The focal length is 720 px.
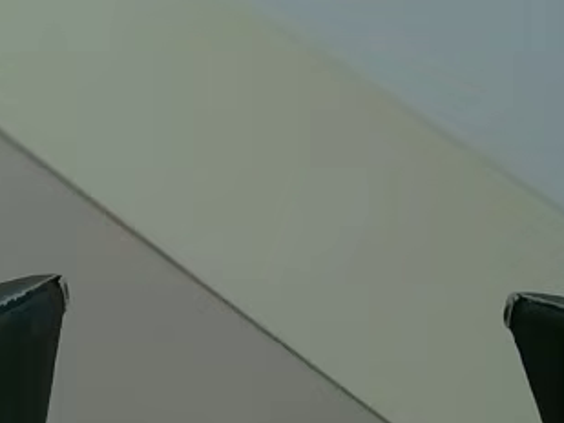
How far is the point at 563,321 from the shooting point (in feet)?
0.292

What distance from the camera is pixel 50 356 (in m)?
0.092

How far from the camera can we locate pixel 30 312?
0.084 meters

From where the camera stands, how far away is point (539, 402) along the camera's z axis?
9.4 cm
